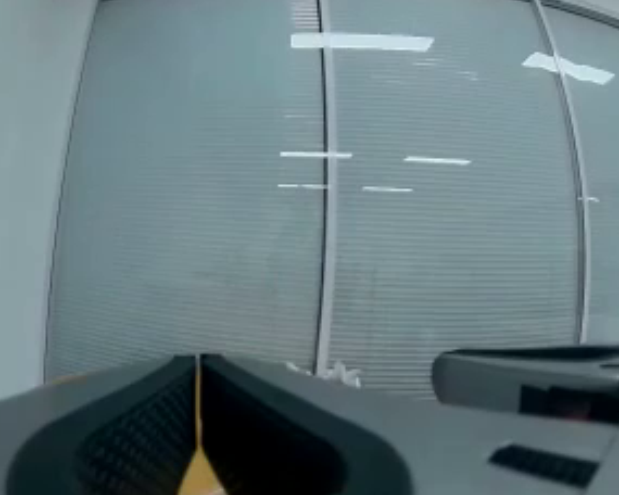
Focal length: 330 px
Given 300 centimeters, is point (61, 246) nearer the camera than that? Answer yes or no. yes
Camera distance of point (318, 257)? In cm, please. 122.0
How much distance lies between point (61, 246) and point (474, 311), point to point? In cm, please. 165.6
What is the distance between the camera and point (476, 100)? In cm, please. 133.3
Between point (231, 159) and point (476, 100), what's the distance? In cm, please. 106.7
